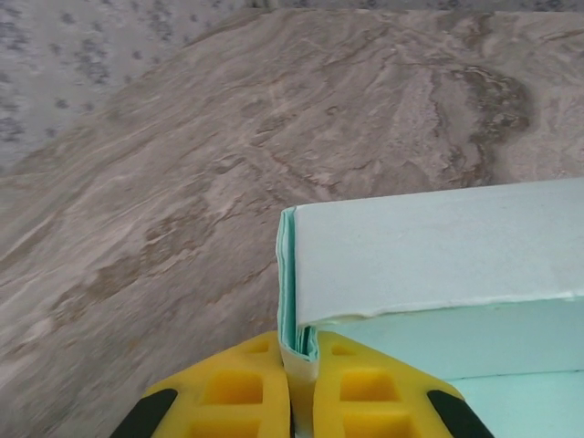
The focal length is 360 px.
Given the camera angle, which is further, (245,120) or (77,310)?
(245,120)

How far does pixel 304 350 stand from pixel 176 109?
0.344 m

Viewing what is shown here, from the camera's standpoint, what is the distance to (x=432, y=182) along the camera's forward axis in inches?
9.45

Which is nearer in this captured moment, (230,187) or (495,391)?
(495,391)

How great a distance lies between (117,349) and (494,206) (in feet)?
0.645

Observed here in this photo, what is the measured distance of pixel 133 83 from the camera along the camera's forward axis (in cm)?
42.7

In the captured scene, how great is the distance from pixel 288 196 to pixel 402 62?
0.206 meters

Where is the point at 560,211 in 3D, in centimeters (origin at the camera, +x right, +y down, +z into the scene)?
(6.0, -0.2, 8.0)

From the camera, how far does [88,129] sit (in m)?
0.369

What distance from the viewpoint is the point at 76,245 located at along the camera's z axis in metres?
0.254

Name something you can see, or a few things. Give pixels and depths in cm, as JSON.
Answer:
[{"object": "paper box", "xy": [429, 246], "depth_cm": 7.7}]

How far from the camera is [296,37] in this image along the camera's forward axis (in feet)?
1.440

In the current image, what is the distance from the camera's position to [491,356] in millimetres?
109

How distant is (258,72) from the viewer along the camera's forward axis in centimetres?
39.1

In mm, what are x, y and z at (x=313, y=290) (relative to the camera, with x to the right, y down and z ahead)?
(3, 14, 72)

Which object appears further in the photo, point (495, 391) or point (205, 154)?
point (205, 154)

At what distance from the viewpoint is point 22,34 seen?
339mm

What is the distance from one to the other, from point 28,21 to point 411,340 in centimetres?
44.0
